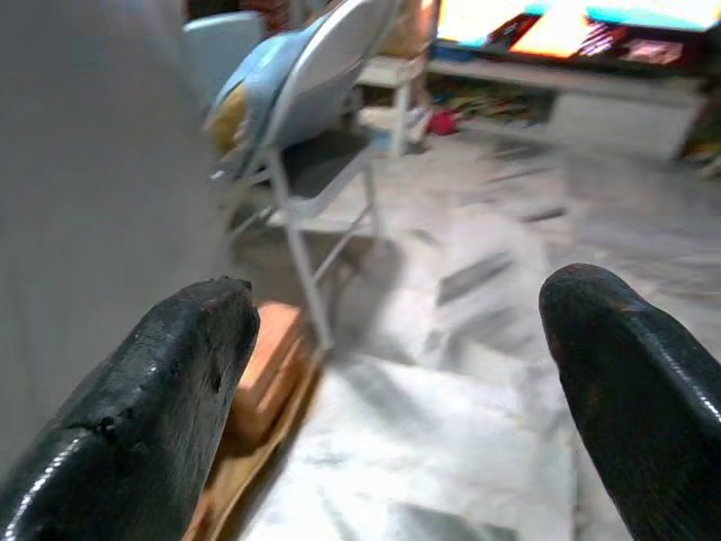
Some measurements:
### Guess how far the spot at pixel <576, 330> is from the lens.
Approximately 85 millimeters

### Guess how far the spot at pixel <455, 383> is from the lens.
Approximately 1046 millimeters

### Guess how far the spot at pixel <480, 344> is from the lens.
Approximately 1142 millimeters

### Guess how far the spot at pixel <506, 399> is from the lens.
Approximately 1019 millimeters

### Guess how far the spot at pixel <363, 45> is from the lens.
Approximately 939 millimeters

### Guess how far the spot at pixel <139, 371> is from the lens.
Approximately 61 millimeters

